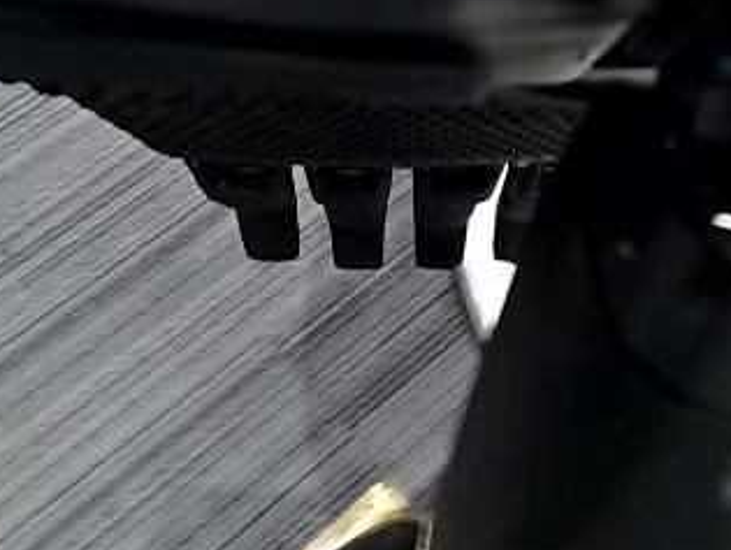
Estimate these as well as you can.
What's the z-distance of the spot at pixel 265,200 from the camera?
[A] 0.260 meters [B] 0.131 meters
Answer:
B
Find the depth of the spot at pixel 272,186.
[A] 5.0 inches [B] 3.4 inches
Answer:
A
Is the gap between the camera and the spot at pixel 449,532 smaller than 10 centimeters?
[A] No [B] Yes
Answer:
B
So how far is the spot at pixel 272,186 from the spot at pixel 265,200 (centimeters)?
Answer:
0.4 centimeters
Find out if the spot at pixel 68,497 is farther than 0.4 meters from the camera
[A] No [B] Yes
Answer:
B
